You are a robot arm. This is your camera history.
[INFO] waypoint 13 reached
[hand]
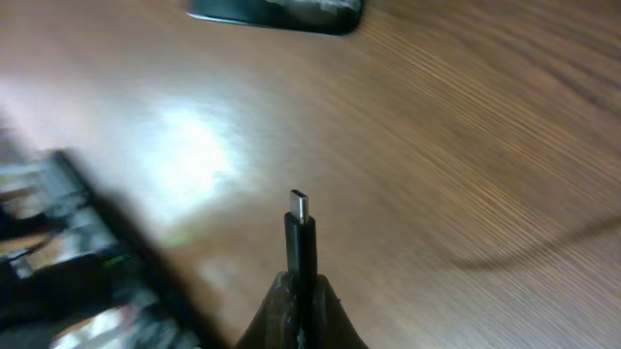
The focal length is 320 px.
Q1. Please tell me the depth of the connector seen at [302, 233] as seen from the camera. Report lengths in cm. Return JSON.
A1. {"answer_cm": 9.2}

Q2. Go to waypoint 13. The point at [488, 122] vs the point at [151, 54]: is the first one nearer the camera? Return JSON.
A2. {"answer": true}

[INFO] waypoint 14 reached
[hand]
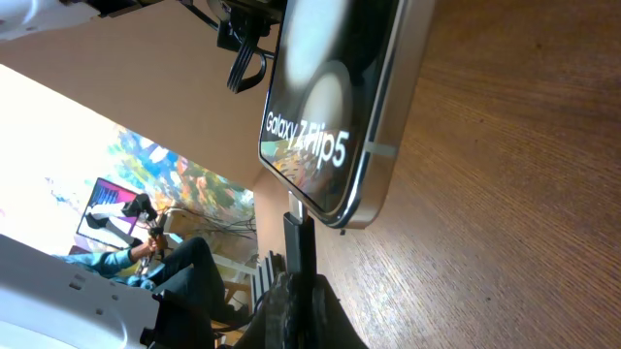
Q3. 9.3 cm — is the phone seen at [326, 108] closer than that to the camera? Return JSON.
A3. {"answer": true}

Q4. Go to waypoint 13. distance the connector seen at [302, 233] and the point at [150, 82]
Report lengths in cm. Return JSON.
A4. {"answer_cm": 29.4}

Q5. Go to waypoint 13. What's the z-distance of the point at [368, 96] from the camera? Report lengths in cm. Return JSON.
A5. {"answer_cm": 21.5}

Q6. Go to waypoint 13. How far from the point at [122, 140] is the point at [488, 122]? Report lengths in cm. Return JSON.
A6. {"answer_cm": 35.1}

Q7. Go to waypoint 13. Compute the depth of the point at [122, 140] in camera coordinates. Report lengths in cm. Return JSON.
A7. {"answer_cm": 34.6}

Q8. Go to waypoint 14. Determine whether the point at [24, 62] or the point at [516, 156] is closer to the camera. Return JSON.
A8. {"answer": "point at [516, 156]"}

